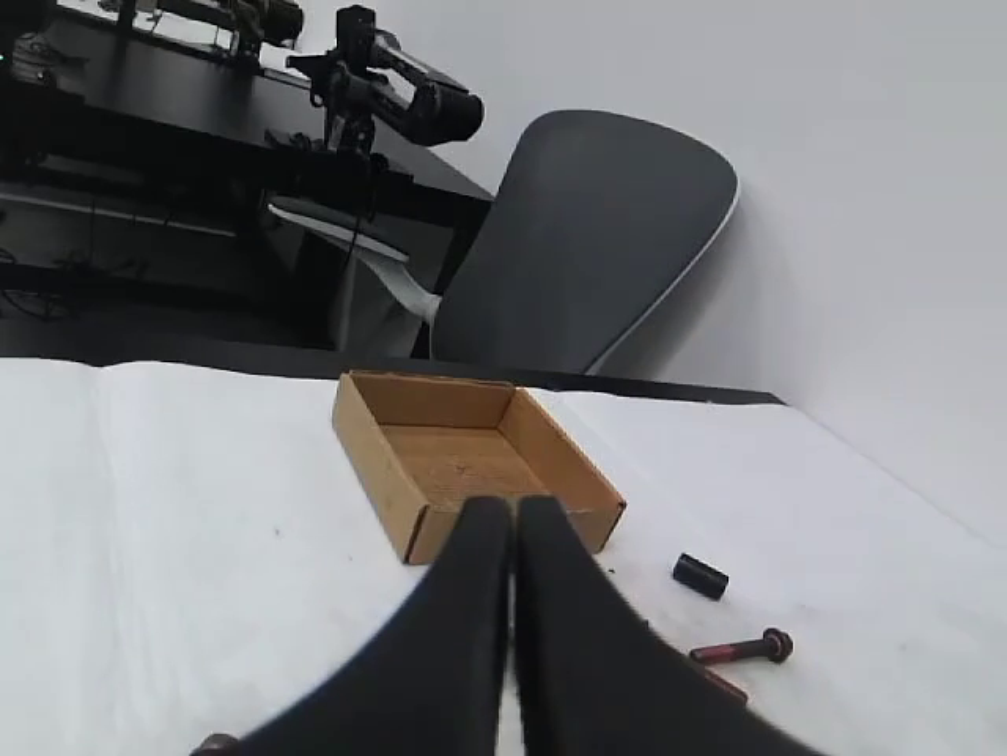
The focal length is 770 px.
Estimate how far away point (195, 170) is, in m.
1.229
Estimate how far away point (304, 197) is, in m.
1.316
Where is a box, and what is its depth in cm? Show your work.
Location: (376, 459)
Opposite edges: (353, 468), (597, 468)
Size in the image = 597 - 353 = 244 px
Physical size: about 16.7 cm
Distance = focal length * physical size / size in the image = 770 * 16.7 / 244 = 52.7 cm
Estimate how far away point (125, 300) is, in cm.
202.0
